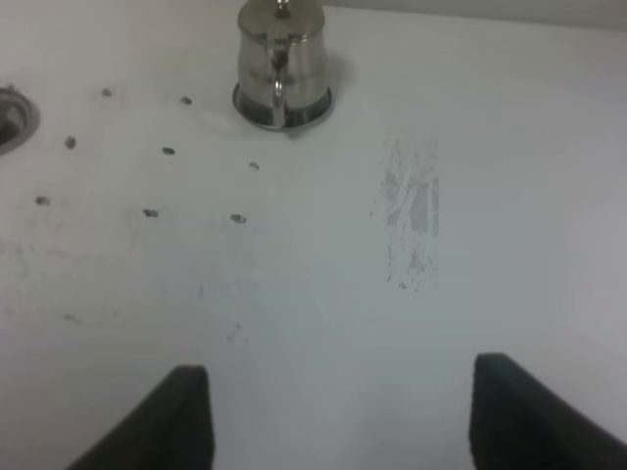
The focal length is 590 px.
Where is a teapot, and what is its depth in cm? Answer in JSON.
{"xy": [281, 63], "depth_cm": 48.9}
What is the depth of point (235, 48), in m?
0.62
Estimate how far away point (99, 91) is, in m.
0.57
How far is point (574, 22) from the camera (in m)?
0.71
